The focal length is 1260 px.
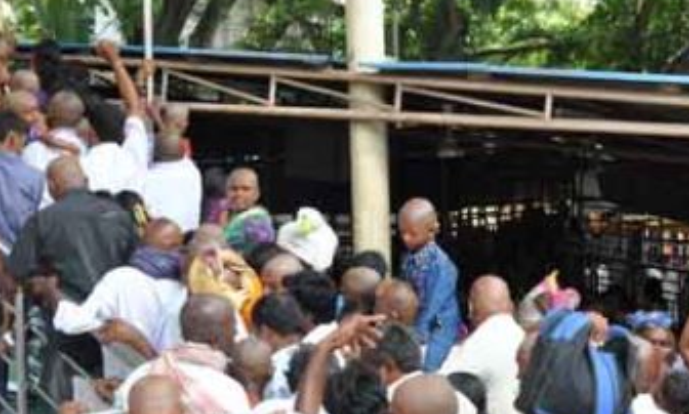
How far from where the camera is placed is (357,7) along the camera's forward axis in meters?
8.59

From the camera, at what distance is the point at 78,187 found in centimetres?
513

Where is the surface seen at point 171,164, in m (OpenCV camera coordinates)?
(-0.93, -0.23, 6.76)

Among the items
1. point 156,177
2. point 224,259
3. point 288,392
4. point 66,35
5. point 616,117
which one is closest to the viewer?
point 288,392

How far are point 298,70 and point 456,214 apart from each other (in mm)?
5411

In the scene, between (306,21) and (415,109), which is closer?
(415,109)

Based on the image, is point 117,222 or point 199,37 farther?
point 199,37

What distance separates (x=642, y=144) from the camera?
31.5 ft

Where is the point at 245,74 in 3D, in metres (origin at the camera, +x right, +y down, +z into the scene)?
(-0.73, -0.97, 9.22)

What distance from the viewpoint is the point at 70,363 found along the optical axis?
5.03m

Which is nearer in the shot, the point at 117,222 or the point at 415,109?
the point at 117,222

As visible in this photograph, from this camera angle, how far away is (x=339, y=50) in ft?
48.2

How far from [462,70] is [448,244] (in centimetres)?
599

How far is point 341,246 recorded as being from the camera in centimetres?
1282

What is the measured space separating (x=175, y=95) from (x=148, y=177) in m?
3.67

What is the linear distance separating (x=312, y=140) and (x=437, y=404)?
7450mm

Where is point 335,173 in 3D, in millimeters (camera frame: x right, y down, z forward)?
(-81, -282, 10581)

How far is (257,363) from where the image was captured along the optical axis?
164 inches

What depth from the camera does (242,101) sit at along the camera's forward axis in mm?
9964

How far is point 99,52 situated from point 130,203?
2.72 m

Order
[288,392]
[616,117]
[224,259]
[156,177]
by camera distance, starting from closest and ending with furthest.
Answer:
[288,392], [224,259], [156,177], [616,117]

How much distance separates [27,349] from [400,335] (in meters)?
1.87

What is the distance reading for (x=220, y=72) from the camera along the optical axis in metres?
9.30
